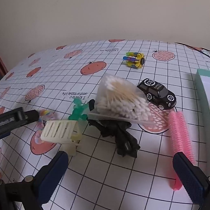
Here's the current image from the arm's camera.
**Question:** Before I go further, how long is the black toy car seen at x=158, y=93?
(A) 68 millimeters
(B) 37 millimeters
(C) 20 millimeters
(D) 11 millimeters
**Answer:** (A)

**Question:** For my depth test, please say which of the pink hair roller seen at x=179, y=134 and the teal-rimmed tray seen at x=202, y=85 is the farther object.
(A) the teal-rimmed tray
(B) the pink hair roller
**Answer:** (A)

